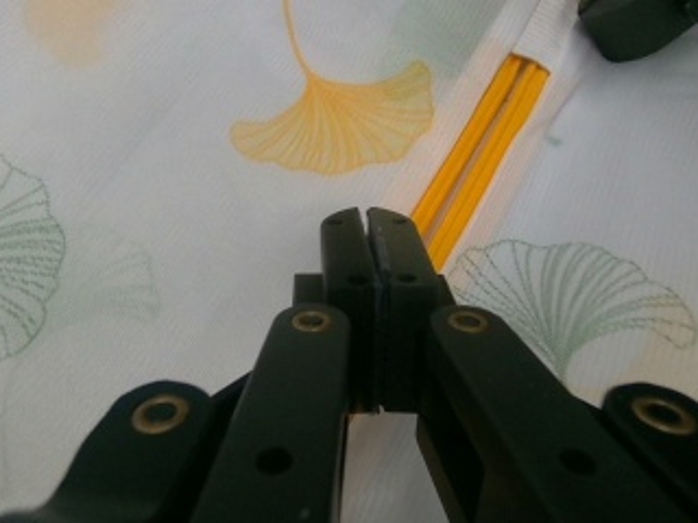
Query: Which has the lower depth value, the surface at (22, 410) or the surface at (323, 345)?
Result: The surface at (323, 345) is closest.
Query: How far is the surface at (73, 44) from the surface at (1, 386)? In centimeters, please.
Result: Straight line: 9.3 centimetres.
Query: Looking at this photo, what's the depth of the surface at (435, 502)? In centimeters, please.
Result: I'd say 9.7 centimetres.
Query: How far back from the lens is the surface at (524, 264)? In centimeters, please.
Result: 11.7 centimetres, roughly.
Query: What is the true 3D distance from the surface at (524, 264) to the surface at (22, 410)? In centimeters, please.
Result: Roughly 11.7 centimetres.
Query: Who's farther from the camera here, the surface at (563, 22) or the surface at (1, 386)?
Result: the surface at (563, 22)
Query: what's the real distance the surface at (323, 345) to the surface at (435, 502)
In centimeters, please.
Result: 5.5 centimetres
Query: Depth to the surface at (73, 44), please. In centimeters, please.
Result: Close to 12.8 centimetres.
